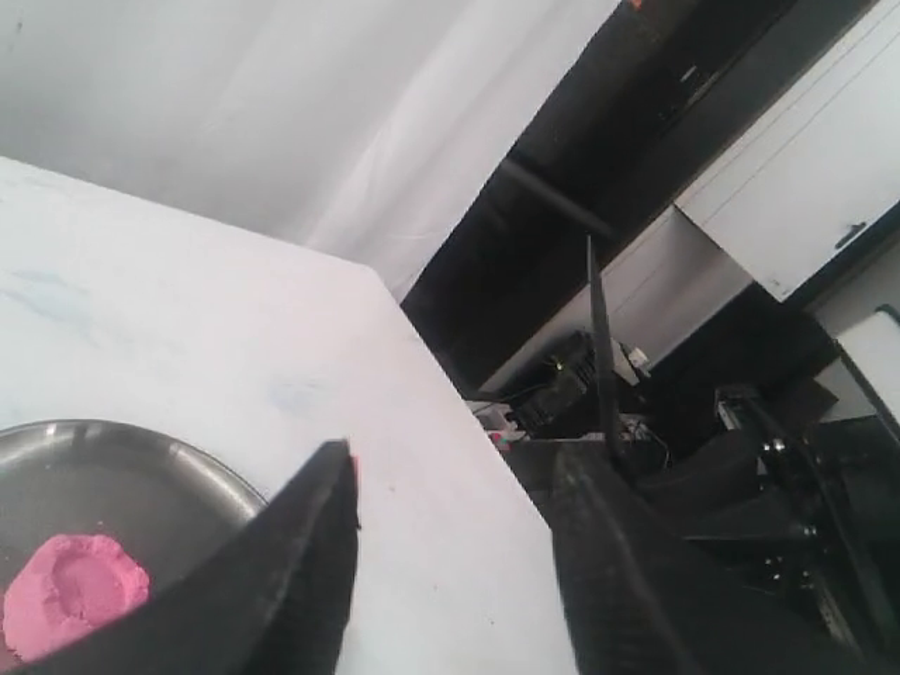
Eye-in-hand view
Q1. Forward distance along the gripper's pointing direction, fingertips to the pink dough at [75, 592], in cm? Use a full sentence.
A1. For the fingertips to be even with the pink dough at [75, 592], the arm must advance 18 cm.

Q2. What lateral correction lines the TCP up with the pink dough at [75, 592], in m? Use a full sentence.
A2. The left-right offset of the pink dough at [75, 592] with respect to the end effector is 0.19 m left.

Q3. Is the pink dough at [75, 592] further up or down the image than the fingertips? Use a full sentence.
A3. The pink dough at [75, 592] is further down in the image.

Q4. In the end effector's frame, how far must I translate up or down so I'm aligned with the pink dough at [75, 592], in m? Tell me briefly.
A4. Shift 0.19 m down.

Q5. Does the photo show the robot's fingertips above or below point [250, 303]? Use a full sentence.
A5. In the photo, the robot's fingertips are below point [250, 303].

